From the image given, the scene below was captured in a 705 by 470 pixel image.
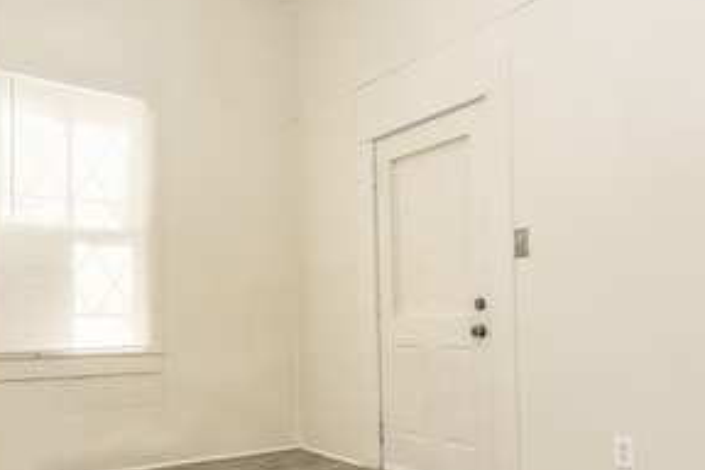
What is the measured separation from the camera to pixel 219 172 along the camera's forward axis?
412 cm

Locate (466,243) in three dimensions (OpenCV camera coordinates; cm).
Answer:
(58, 8, 337)

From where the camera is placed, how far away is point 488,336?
3125mm

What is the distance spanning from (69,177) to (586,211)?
2.70m

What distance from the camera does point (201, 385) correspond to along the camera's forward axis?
3794 millimetres

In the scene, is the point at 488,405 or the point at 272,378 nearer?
the point at 488,405

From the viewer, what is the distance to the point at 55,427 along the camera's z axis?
3.19m

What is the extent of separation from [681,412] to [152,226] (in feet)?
9.45

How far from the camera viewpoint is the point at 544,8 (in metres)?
3.08

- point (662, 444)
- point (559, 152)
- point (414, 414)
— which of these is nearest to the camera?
point (662, 444)

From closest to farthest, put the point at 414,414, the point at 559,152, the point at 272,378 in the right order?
the point at 559,152
the point at 414,414
the point at 272,378

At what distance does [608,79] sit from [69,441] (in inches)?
127

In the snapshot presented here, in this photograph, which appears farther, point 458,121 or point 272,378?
point 272,378

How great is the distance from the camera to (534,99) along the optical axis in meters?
3.06

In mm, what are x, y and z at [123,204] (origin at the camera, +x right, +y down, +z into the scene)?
(-1397, -165, 3648)

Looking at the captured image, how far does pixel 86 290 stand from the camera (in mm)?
3431

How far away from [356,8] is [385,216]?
1350mm

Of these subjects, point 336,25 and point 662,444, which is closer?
point 662,444

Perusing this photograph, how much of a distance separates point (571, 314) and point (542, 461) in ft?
2.25

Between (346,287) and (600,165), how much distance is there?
1.73m

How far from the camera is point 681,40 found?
2625 mm

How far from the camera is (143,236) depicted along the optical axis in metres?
3.68

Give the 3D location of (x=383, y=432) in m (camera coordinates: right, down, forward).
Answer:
(0.17, 1.21, 3.64)
